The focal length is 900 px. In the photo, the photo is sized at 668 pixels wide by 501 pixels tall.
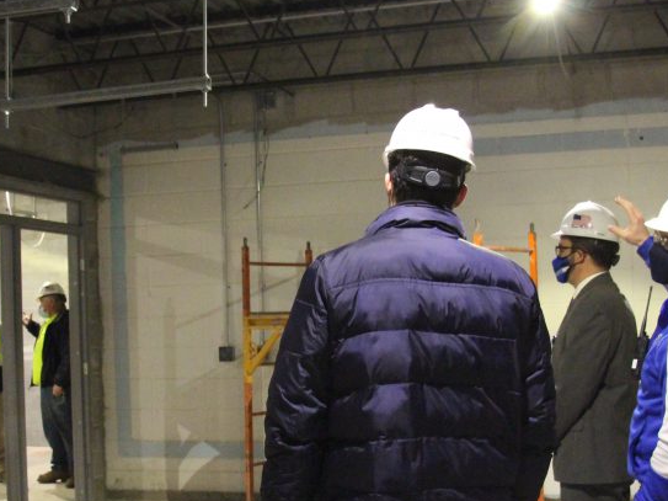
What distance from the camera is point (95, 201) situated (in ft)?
25.2

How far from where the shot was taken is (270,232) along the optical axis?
24.2 ft

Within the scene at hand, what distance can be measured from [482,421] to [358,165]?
5526 millimetres

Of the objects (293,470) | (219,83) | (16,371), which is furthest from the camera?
(219,83)

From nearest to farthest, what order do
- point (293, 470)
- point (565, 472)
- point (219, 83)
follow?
point (293, 470), point (565, 472), point (219, 83)

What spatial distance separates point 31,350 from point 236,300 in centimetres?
438

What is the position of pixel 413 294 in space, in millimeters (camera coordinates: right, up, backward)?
(161, -90, -1815)

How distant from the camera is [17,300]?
6.35 metres

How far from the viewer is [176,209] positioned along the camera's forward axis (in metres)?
7.56

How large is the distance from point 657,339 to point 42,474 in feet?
22.8

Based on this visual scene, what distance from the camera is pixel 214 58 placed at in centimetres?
764

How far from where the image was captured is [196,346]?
24.4 feet

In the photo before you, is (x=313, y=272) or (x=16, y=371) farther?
(x=16, y=371)

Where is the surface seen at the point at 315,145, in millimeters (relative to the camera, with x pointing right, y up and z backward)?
(-152, 842, -7362)

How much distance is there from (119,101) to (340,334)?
247 inches

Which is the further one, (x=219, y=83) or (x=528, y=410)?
(x=219, y=83)

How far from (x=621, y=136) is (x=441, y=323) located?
5.49 m

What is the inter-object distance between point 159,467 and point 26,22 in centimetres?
366

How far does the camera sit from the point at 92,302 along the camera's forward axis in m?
7.53

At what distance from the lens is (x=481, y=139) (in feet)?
23.2

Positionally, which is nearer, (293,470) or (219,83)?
(293,470)

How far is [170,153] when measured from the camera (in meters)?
7.62

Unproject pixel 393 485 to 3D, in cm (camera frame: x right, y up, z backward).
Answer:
(12, -47, -178)
